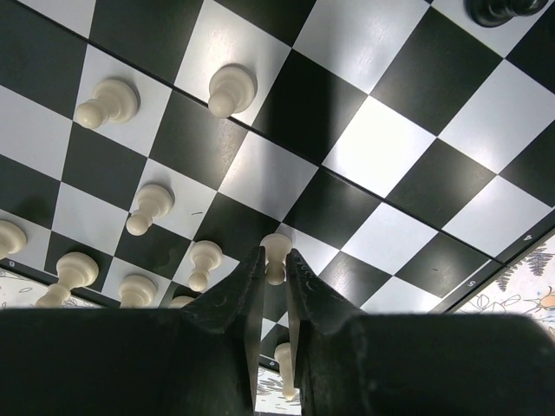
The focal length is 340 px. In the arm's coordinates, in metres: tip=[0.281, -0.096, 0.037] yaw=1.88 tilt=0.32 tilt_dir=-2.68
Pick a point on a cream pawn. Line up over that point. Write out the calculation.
Cream pawn: at (276, 246)
Where the gripper would land: (274, 254)
Offset right in the image: about 0.001 m
Offset up in the image: about 0.002 m
Image right, in the arm's axes = (cos(yaw), sin(yaw)) = (cos(1.88), sin(1.88)) = (-0.304, 0.953)
Image up, in the arm's axes = (-sin(yaw), cos(yaw)) = (-0.953, -0.304)
Move = offset right * image right + offset up * image up = 0.001 * (-0.304, 0.953) + 0.002 * (-0.953, -0.304) = (-0.002, 0.000) m
Goal = tip + move = (0.281, -0.096) + (-0.002, 0.000) = (0.279, -0.096) m
Length of the move = sqrt((-0.002)^2 + 0.000^2) = 0.002 m
Lined up already (within 0.02 m)? 0.002 < 0.02, so yes
